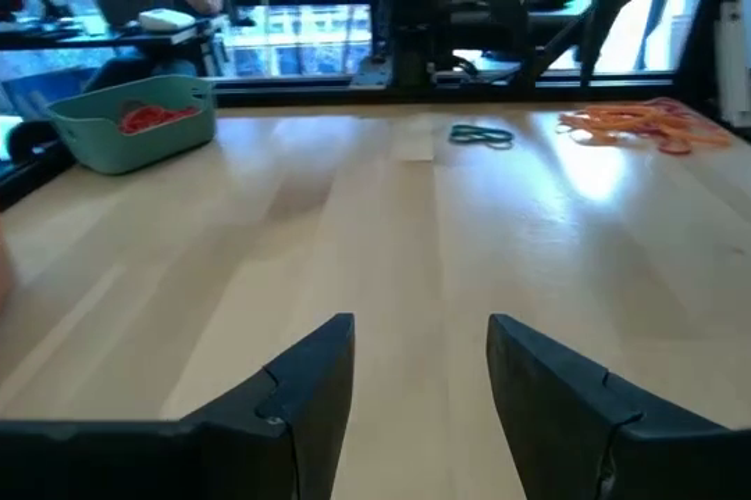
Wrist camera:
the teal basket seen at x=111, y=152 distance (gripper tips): 0.424m
